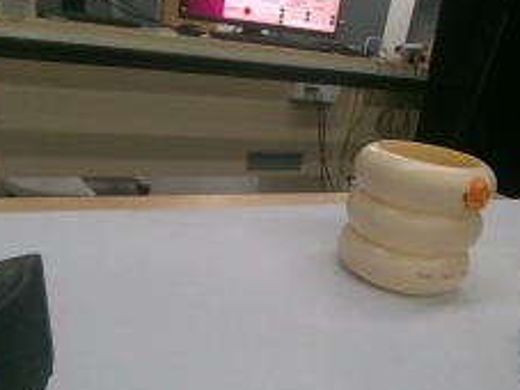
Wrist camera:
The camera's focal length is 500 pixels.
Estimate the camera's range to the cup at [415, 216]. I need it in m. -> 0.352 m.
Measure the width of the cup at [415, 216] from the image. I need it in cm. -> 9.7 cm.
